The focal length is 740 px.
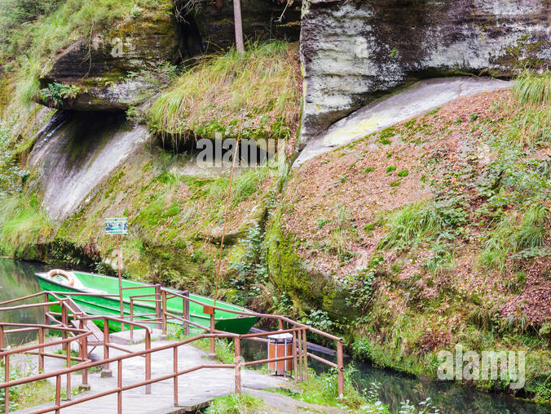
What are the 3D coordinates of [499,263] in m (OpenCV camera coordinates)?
(4.09, 1.03, 13.87)

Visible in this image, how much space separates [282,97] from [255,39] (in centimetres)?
321

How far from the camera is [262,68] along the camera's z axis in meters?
21.2

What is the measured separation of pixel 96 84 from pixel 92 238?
4922 millimetres

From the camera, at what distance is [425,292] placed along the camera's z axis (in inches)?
562

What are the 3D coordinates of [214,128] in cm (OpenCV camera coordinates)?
(-168, -215, 2031)

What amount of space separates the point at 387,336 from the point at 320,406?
4193mm

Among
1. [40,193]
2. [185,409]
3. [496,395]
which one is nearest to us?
[185,409]

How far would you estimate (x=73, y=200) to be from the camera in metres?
23.3

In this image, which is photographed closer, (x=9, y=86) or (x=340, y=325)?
(x=340, y=325)

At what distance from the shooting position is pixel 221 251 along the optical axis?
18.2 meters

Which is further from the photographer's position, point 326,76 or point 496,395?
point 326,76

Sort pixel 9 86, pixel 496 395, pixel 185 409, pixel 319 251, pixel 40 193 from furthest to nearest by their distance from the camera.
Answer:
pixel 9 86
pixel 40 193
pixel 319 251
pixel 496 395
pixel 185 409

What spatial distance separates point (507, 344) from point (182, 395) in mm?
5979

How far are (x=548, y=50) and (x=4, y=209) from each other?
18.2 m

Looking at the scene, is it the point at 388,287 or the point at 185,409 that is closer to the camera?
the point at 185,409

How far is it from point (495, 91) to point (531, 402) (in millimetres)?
7363

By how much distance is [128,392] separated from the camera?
1057 centimetres

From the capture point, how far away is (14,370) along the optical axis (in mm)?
12808

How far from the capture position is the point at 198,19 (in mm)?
22882

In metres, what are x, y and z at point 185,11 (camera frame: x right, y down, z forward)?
(-2.80, -6.05, 22.84)

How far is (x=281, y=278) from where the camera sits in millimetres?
16308

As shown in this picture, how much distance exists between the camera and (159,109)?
21344mm
